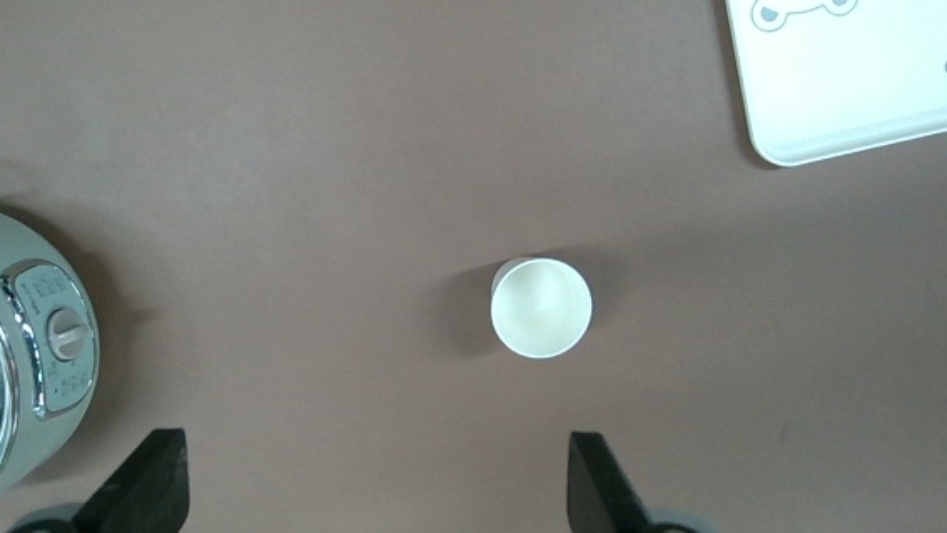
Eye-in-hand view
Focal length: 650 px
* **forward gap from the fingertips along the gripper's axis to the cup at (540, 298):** 35 cm
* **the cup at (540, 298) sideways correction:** right by 11 cm
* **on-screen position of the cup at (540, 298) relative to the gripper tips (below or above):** above
